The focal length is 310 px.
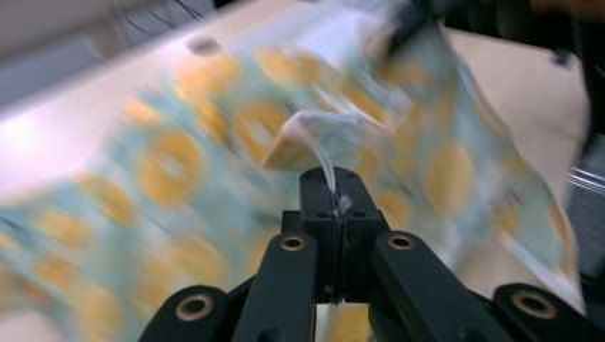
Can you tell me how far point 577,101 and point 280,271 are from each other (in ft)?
1.579

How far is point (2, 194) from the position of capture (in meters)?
0.326

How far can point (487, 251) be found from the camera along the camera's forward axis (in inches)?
9.78

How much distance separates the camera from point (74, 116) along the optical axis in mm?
417

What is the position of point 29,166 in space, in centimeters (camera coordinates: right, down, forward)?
(-31.5, -0.6, 35.4)

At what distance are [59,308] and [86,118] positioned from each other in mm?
273

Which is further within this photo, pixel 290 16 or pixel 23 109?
pixel 290 16

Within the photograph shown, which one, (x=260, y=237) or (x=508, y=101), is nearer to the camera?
(x=260, y=237)

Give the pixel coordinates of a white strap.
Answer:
[328, 170]

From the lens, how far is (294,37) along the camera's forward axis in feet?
1.626

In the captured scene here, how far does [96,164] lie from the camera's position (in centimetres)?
34.9

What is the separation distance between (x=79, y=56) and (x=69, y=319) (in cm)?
269.1

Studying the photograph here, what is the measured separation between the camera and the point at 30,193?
1.064ft

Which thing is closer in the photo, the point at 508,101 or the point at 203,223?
the point at 203,223

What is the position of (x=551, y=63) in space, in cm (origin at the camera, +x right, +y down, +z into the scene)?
(36.0, -15.6, 44.5)

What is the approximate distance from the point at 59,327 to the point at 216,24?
1.809 feet

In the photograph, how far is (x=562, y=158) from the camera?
31.8 centimetres

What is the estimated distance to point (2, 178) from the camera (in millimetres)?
342
